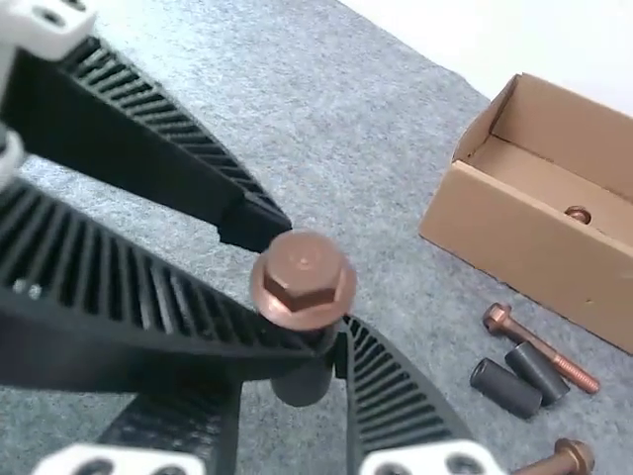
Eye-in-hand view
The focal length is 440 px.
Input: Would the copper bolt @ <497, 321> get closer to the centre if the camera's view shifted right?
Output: Yes.
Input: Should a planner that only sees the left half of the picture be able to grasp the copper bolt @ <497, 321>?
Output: No.
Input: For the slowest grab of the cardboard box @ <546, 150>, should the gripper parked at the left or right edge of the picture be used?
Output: Left.
